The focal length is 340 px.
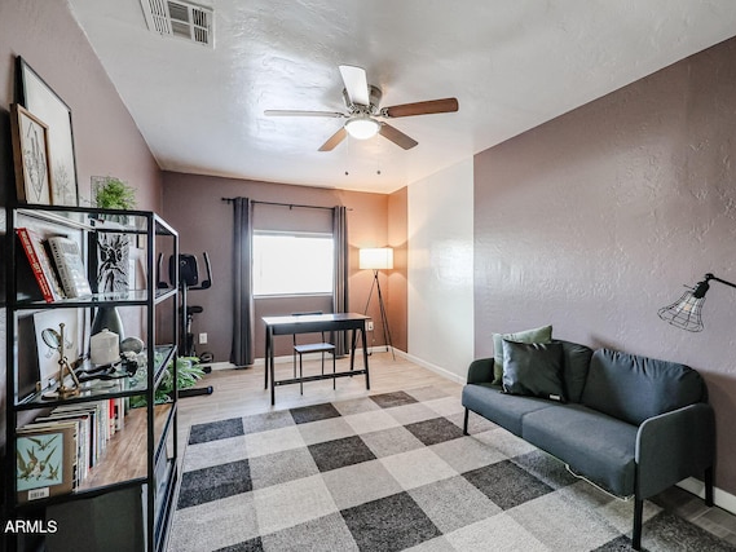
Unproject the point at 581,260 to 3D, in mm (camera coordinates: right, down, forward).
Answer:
(1689, -124, 2674)

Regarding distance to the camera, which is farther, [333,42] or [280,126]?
[280,126]

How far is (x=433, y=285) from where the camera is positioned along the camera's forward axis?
181 inches

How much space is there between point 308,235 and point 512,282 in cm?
304

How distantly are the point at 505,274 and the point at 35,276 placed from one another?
3.35 meters

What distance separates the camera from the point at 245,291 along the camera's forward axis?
15.4ft

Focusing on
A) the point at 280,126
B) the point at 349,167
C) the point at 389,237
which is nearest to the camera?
the point at 280,126

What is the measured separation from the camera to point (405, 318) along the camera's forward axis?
207 inches

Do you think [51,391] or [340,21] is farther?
[340,21]

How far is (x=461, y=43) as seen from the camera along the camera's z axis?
1967 millimetres

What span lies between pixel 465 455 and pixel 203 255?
3696 millimetres

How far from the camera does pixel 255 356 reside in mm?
4932

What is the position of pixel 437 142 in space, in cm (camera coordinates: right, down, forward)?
(72, -137, 351)

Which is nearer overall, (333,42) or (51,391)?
(51,391)

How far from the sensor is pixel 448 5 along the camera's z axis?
1.70m

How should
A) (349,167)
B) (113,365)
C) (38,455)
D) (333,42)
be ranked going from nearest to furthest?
(38,455) → (113,365) → (333,42) → (349,167)

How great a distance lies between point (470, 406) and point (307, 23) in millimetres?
2716

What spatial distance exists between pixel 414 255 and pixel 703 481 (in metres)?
3.66

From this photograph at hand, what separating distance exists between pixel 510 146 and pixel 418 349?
2898mm

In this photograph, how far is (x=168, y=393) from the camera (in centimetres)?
276

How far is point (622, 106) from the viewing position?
7.81 feet

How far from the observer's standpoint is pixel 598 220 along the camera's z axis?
2.55 meters

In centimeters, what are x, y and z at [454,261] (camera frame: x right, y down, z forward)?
(106, -18, 418)
